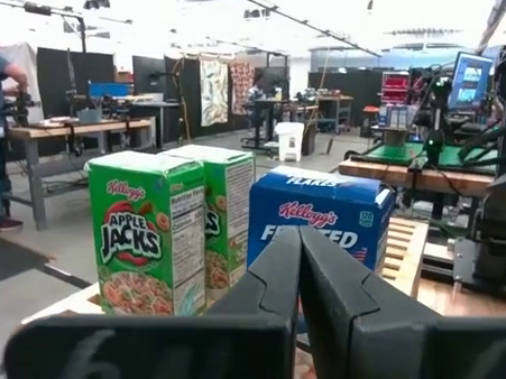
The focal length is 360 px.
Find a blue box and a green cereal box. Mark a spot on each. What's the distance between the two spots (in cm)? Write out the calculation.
Blue box: at (341, 204), depth ≈ 19.0 cm
Green cereal box: at (145, 186), depth ≈ 24.1 cm
Offset in the image plane ≈ 12.0 cm
Depth offset = 24.1 - 19.0 = 5.1 cm
Straight-line distance = sqrt(offset in the image plane^2 + depth offset^2) = sqrt(12.0^2 + 5.1^2) = 13.0 cm
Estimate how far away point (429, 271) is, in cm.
69.8
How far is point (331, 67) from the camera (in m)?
5.640
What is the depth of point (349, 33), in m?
5.344
